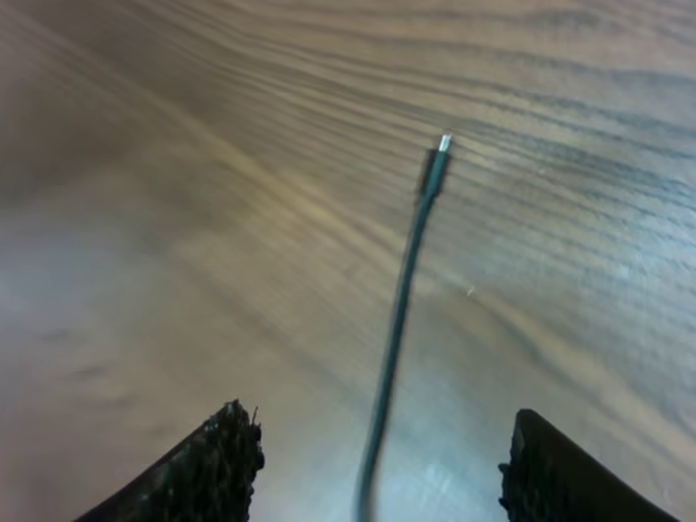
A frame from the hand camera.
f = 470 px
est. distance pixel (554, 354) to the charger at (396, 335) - 7.1 cm.
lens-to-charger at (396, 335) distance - 22.2 cm.
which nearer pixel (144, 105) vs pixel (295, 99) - Pixel (295, 99).
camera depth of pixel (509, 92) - 19.7 cm.
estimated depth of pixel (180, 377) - 28.1 cm.
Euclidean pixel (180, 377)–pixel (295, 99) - 17.0 cm.
